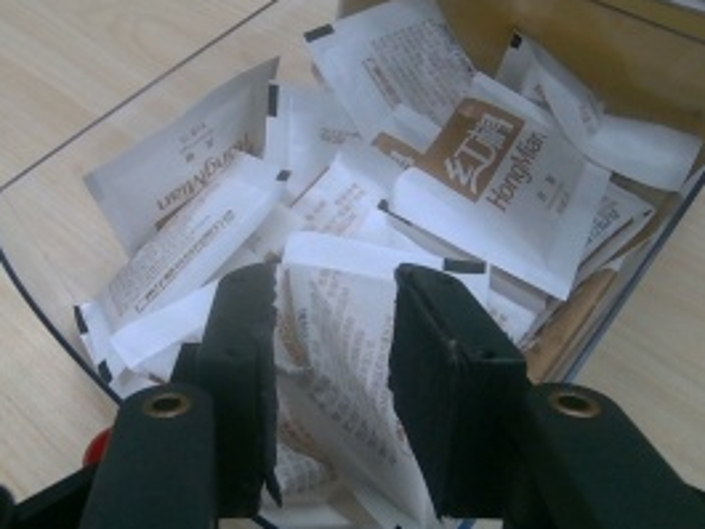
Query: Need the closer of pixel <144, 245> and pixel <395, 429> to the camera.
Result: pixel <395, 429>
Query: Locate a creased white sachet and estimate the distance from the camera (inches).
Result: <336, 352>, 4.5 inches
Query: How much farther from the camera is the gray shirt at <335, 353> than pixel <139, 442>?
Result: I don't see a gray shirt.
